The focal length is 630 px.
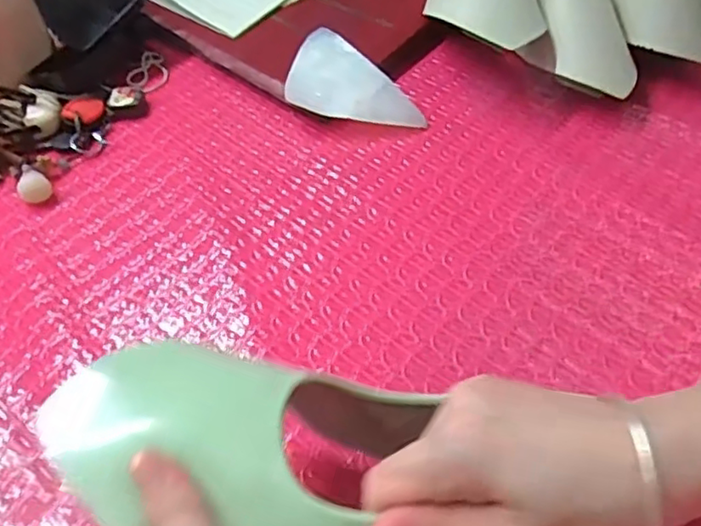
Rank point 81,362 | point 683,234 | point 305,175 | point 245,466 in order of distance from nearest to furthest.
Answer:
point 245,466, point 81,362, point 683,234, point 305,175

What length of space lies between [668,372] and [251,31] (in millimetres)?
422

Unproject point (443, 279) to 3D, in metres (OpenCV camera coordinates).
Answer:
(0.059, 0.011, 0.403)

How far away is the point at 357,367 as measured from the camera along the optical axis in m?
0.367

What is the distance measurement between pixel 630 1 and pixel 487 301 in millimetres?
287

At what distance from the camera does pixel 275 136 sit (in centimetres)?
49.9

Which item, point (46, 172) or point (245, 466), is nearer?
point (245, 466)

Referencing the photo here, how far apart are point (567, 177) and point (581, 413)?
27.4 centimetres

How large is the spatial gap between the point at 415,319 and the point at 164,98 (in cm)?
30.1

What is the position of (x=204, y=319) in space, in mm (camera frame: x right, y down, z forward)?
(-91, 35, 394)

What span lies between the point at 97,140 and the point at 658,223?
42.2 cm

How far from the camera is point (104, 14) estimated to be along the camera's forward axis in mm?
935

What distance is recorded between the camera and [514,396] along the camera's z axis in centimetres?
22.3

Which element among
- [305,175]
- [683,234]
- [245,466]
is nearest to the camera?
[245,466]

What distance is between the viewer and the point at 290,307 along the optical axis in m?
0.396

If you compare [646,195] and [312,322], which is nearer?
[312,322]

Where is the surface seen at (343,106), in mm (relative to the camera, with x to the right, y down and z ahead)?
(-5, -121, 488)

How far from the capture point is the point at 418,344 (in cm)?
37.6

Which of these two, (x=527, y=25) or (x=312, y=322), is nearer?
(x=312, y=322)

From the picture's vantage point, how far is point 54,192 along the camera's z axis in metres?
0.469

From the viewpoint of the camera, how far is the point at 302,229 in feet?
1.437

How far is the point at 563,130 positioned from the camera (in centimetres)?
48.3

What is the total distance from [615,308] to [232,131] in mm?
314
